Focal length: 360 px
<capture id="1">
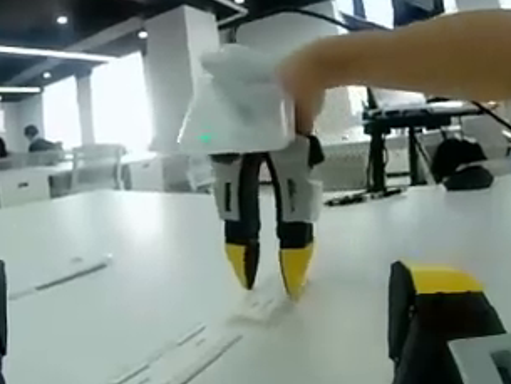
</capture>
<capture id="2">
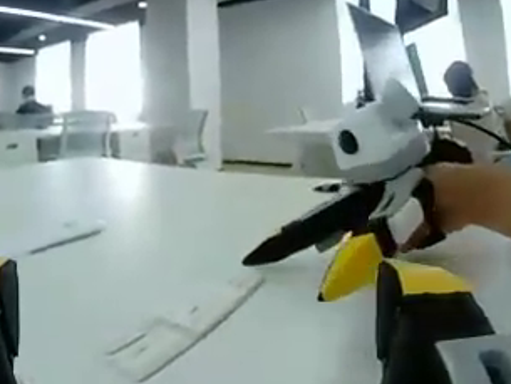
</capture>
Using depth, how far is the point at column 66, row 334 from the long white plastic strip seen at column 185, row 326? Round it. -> 3 inches.
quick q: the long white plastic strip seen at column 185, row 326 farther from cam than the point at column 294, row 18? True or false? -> False.
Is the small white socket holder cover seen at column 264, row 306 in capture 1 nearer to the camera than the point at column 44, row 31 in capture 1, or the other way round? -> The small white socket holder cover seen at column 264, row 306 in capture 1.
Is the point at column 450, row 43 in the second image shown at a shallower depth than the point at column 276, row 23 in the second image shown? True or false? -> True.
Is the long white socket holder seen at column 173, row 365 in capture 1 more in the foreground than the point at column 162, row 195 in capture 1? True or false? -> True.
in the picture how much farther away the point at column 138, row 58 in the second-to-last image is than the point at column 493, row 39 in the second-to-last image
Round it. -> 165 inches.
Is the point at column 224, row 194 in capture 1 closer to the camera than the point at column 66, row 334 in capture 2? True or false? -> False.
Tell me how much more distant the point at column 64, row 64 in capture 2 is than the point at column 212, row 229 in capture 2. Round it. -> 146 inches.
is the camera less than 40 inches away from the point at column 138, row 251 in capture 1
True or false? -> True.
